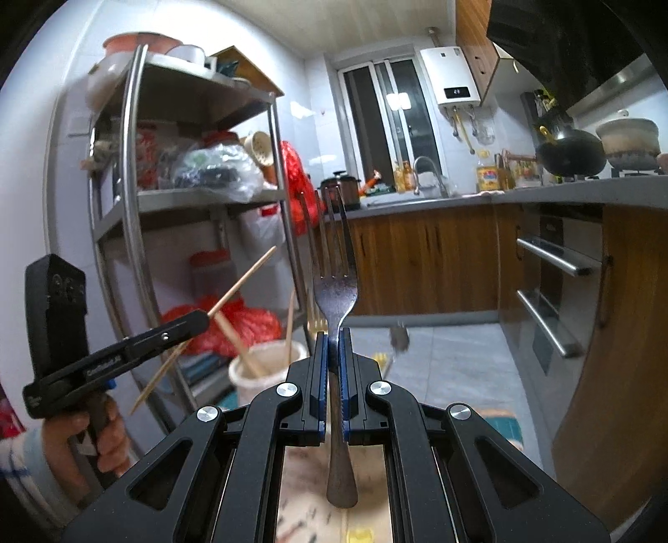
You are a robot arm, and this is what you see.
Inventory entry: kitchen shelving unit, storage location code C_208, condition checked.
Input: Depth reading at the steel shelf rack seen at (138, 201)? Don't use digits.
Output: thirty-six centimetres
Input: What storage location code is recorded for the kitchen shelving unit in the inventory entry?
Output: The recorded storage location code is C_208.
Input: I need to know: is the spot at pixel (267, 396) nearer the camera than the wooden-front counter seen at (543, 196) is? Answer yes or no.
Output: yes
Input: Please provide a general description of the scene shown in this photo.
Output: The photo shows a kitchen with wooden cabinets, a worktop with a sink, and a window in the far wall. A metal shelving unit holding bags and containers stands on the left. In the foreground, a black gripper holds a metal fork upright, and a person's hand is visible at the left edge.
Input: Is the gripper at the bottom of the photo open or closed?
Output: The gripper is closed on a utensil.
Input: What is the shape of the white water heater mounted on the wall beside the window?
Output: The water heater is rectangular with rounded corners.
